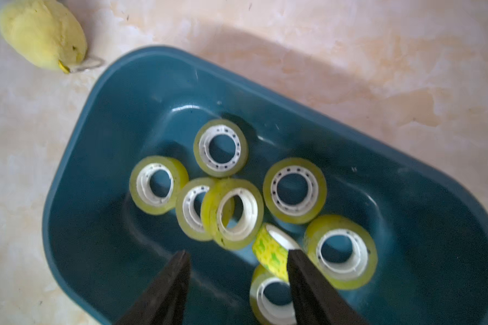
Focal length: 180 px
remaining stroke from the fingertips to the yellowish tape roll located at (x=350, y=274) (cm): 2.8
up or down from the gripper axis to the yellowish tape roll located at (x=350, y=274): down
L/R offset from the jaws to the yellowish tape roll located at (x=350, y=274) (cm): right 8.8
